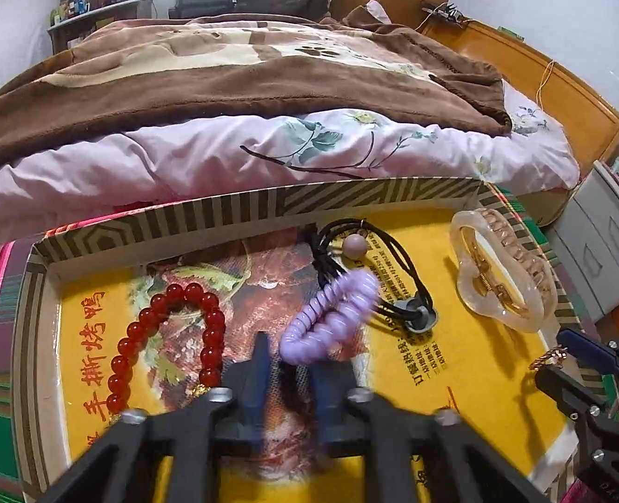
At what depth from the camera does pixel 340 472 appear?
96 mm

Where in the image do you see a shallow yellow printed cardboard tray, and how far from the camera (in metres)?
(166, 224), 0.137 metres

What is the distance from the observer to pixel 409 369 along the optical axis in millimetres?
132

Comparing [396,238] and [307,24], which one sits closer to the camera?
[396,238]

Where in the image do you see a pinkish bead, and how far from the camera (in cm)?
[355,247], 16.3 cm

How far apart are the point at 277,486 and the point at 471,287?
0.520ft

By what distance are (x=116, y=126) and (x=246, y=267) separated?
33.5cm

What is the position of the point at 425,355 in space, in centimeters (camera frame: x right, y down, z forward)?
(6.3, 5.5, 13.8)

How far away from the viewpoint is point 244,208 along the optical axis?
0.498 ft

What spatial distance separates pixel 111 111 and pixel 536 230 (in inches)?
23.26

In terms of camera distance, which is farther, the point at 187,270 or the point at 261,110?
the point at 261,110

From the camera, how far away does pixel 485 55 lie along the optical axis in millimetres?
1087

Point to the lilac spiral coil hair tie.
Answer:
[331, 317]

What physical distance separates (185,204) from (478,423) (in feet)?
0.650

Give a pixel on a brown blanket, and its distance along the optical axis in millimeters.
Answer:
(227, 75), 453 millimeters

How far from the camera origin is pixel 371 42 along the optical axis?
43.16 inches

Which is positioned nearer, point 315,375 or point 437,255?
point 315,375

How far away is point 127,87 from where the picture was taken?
0.386 m

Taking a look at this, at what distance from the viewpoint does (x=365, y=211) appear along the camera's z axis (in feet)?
0.617

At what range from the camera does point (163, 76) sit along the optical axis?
432 mm

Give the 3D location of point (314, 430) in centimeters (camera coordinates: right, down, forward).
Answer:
(0.3, 7.7, 10.6)

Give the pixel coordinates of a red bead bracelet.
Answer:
(166,340)
